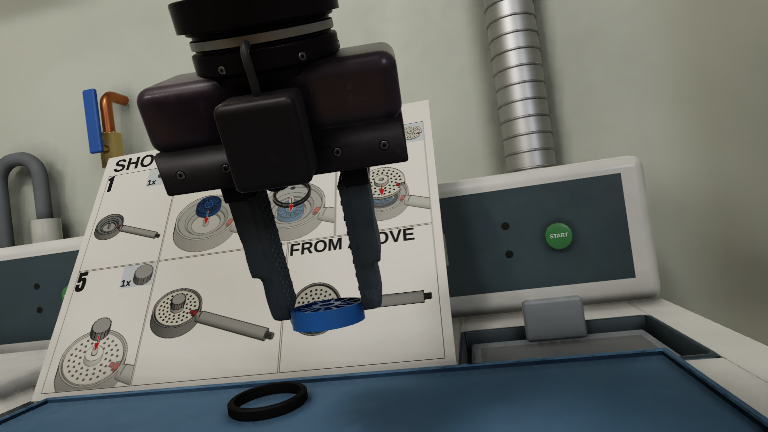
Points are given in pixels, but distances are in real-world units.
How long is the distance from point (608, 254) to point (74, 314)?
0.60m

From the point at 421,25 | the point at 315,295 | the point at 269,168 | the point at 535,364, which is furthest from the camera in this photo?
the point at 421,25

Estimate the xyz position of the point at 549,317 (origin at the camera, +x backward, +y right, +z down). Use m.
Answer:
(-0.498, 0.170, 0.104)

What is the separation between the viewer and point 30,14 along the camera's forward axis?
0.94 meters

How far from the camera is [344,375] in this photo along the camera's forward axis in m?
0.40

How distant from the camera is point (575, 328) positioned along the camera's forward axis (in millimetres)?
493

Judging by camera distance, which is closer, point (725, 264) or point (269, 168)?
point (269, 168)

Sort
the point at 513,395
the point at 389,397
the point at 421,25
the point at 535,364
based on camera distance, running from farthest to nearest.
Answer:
the point at 421,25 → the point at 535,364 → the point at 389,397 → the point at 513,395

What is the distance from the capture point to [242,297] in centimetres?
48.3

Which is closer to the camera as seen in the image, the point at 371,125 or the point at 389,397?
the point at 371,125

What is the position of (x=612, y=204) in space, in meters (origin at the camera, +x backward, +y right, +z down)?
(-0.575, 0.271, -0.014)

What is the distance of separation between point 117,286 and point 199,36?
1.394 ft

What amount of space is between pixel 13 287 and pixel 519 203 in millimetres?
742

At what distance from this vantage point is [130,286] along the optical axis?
1.709ft

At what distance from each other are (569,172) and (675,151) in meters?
0.27

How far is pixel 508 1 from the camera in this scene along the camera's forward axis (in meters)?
0.71

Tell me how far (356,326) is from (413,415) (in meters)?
0.14

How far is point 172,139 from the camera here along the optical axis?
208 mm

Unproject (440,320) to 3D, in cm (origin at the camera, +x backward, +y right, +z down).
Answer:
(-42.6, 5.0, 9.2)

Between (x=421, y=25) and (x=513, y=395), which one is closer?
(x=513, y=395)

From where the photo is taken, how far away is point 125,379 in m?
0.47

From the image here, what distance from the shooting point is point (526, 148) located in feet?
2.31

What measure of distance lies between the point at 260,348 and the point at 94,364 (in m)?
0.18
